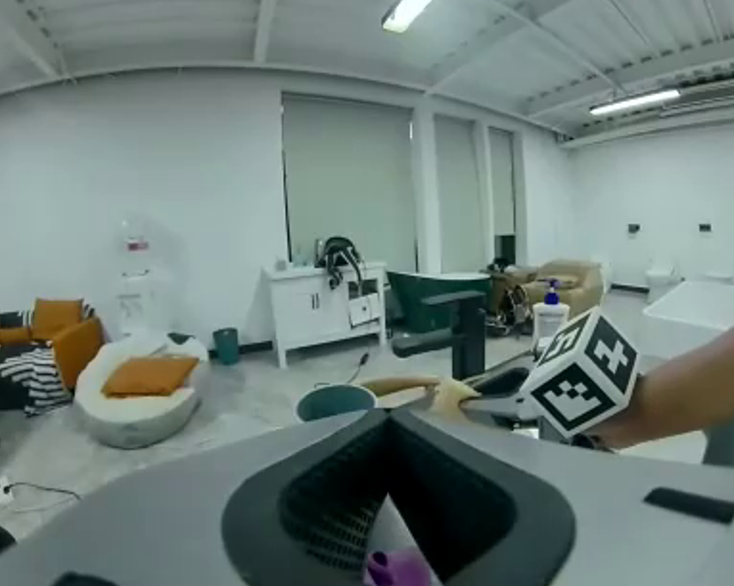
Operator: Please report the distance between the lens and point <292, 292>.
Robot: Approximately 227 cm
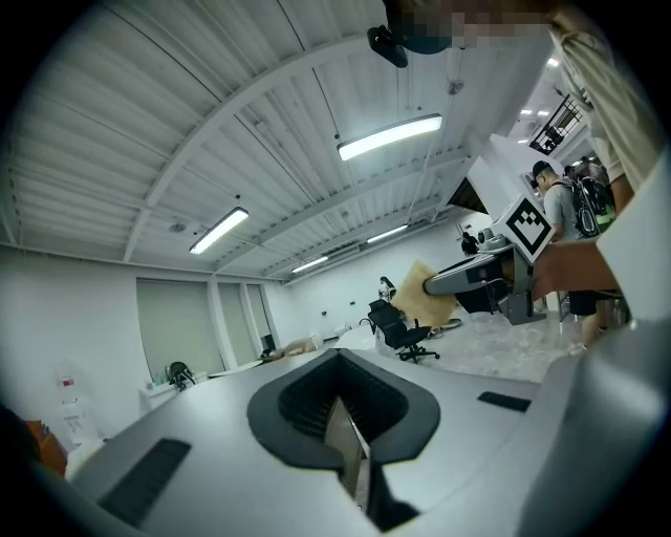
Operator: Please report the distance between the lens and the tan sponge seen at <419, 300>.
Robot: Approximately 22 cm
